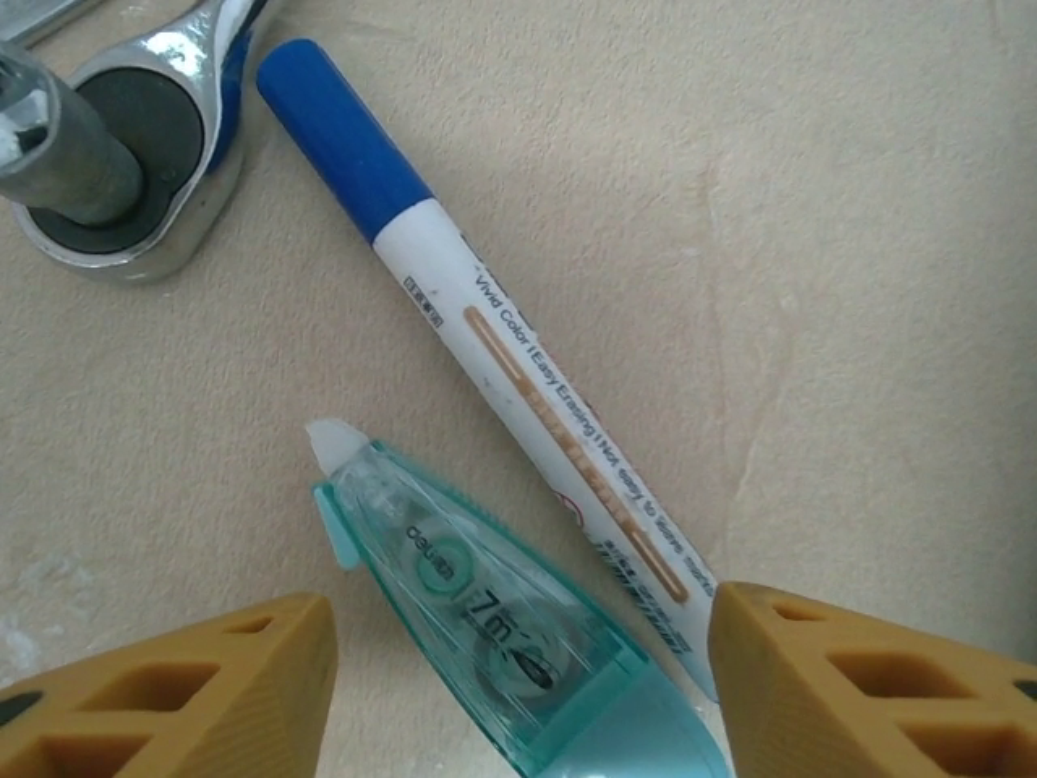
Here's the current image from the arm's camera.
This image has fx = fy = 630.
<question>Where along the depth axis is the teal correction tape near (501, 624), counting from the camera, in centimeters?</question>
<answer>9.7 cm</answer>
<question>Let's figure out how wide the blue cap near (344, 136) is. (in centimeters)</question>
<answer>1.3 cm</answer>
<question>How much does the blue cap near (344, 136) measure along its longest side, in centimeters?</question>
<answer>3.5 cm</answer>
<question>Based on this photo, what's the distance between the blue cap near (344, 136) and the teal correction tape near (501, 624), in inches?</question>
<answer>3.2 in</answer>
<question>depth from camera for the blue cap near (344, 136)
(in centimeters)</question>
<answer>10.2 cm</answer>
